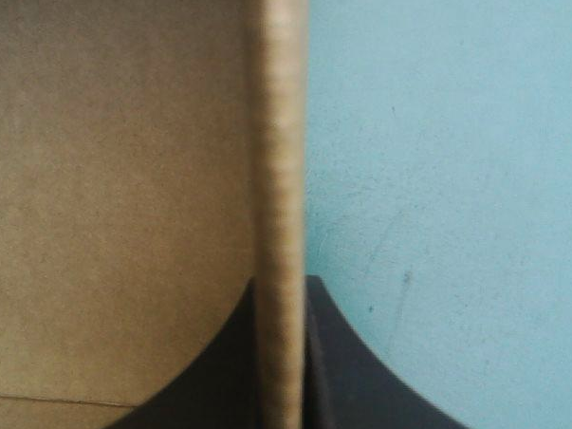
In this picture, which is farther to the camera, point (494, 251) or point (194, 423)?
point (494, 251)

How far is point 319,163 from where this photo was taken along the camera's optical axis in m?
0.40

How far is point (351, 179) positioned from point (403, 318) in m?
0.12

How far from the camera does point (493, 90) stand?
40.3cm

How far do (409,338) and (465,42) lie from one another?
260mm

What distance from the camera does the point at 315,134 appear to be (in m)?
0.41

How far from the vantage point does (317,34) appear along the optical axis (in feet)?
1.40

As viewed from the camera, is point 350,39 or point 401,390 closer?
point 401,390

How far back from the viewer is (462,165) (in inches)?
15.47

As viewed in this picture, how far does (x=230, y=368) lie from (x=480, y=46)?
0.42 metres

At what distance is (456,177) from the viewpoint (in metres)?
0.39

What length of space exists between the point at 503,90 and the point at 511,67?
0.076 feet

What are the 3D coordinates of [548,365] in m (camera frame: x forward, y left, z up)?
(0.359, -0.194, -0.111)

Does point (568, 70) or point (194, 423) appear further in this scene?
point (568, 70)

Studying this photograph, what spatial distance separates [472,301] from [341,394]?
0.33 m

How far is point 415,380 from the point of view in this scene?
364 millimetres

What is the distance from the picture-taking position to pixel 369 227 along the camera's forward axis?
0.39 meters

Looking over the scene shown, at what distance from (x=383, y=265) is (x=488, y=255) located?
0.08m

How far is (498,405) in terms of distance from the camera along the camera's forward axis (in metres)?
0.36

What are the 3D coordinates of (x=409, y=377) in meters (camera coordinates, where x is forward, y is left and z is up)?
(0.365, -0.093, -0.122)

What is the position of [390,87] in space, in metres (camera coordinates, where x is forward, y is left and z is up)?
(0.411, -0.092, 0.112)
